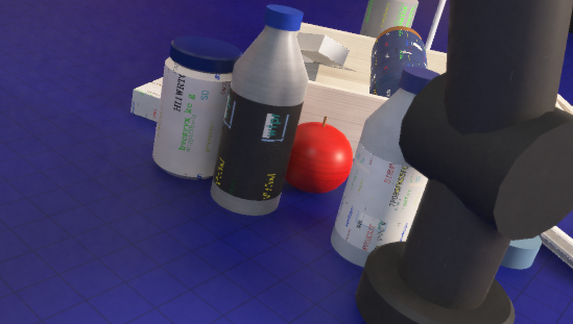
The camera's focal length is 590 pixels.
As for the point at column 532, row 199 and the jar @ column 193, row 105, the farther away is the jar @ column 193, row 105.
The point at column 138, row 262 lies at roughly 420 mm from the camera.
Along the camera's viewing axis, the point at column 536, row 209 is 357 mm out.
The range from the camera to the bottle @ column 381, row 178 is 450 mm.
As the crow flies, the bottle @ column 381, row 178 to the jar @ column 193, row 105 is 173 mm.
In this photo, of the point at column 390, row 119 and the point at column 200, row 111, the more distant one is the point at column 200, row 111.
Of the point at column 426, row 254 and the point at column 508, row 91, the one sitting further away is the point at column 426, row 254.
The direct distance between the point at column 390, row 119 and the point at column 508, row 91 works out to 124 mm.
